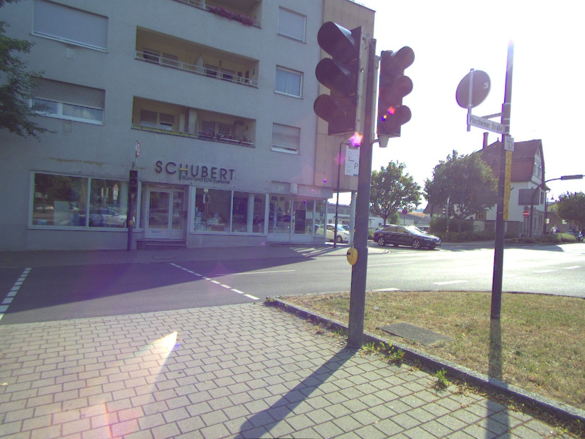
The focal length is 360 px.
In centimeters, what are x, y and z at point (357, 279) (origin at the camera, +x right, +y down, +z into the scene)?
(76, 68, 428)

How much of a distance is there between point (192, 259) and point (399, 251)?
35.7ft

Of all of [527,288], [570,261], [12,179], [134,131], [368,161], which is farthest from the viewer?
[570,261]

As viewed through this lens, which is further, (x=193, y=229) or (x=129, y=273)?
(x=193, y=229)

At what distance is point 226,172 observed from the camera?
1672 cm

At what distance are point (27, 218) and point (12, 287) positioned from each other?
733cm

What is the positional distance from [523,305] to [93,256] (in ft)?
40.1

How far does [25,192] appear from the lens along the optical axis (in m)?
12.9

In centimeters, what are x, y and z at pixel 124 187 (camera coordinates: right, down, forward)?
(-706, -130, 1494)

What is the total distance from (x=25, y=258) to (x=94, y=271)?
3.87 m

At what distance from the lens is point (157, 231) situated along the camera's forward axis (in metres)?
16.0

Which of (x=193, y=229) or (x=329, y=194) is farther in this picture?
(x=329, y=194)

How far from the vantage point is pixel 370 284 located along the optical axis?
8.50 m

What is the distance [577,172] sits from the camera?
33.8 m

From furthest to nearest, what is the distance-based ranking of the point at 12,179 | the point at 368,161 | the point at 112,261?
the point at 12,179 → the point at 112,261 → the point at 368,161

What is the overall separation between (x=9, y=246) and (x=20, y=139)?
12.4ft

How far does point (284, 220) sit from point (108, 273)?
1251 centimetres

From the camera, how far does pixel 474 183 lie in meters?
37.6

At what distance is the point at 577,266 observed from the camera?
13.9m

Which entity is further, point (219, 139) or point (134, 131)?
point (219, 139)

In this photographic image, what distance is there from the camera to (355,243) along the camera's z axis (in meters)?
4.27

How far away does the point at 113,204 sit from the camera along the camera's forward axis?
15.0 metres

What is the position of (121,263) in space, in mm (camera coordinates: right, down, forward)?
(-5333, 1317, 11028)
